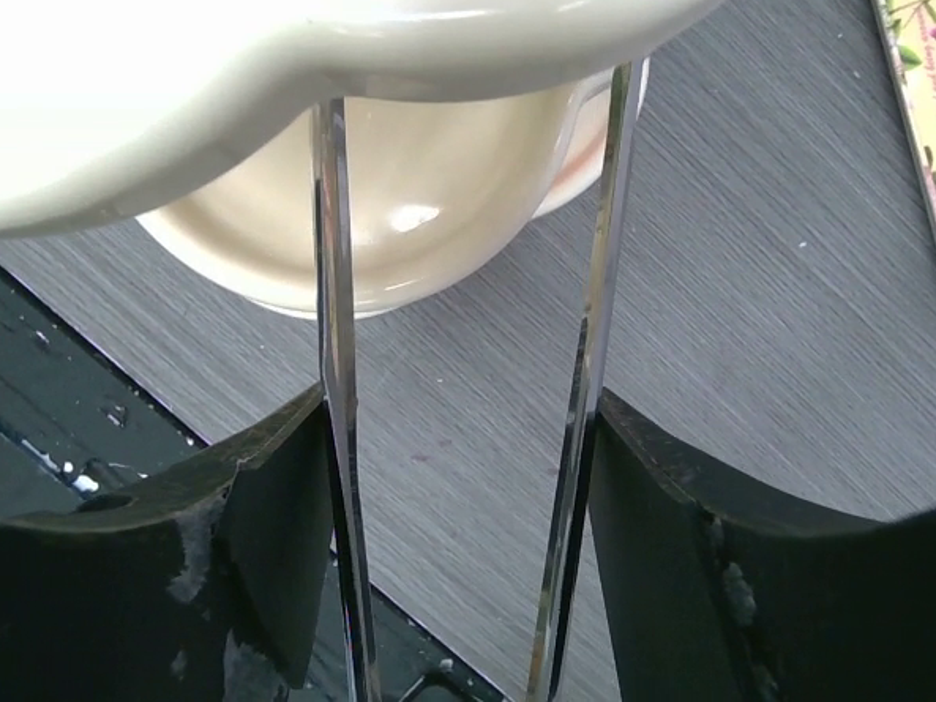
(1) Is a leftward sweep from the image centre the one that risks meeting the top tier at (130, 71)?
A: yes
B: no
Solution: A
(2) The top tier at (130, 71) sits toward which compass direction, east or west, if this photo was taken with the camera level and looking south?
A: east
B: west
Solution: A
